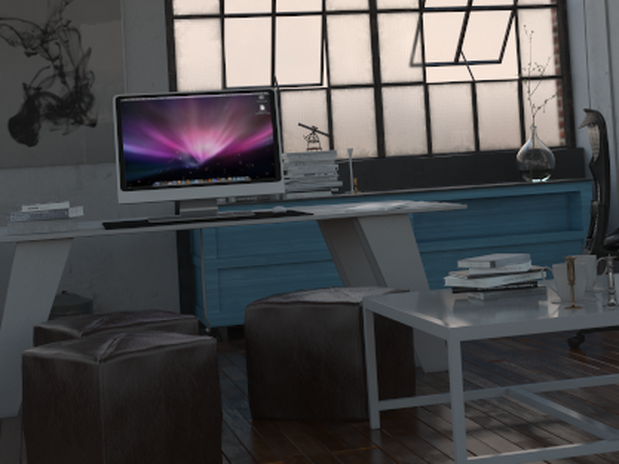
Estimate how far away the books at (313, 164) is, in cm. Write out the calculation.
Edge pixels: (282, 165), (337, 165)
True size ≈ 31.1 cm
Apparent size = 337 - 282 = 55 px
Focal length ≈ 1320 px
Distance from the camera = focal length * true size / apparent size = 1320 * 31.1 / 55 = 746.4 cm
